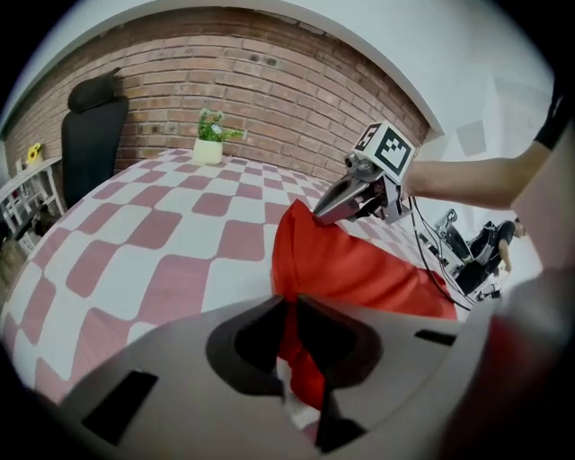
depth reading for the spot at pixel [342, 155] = 64.9 cm
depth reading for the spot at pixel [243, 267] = 16.0 cm
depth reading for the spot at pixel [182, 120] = 39.6 cm
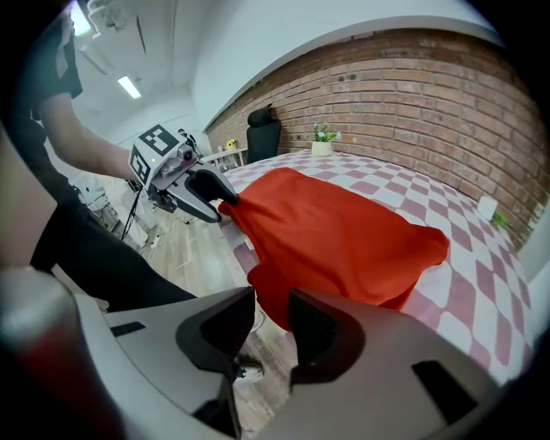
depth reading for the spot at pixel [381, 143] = 48.4 cm
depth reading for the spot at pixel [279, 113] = 92.1 cm
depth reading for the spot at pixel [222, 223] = 27.3 cm
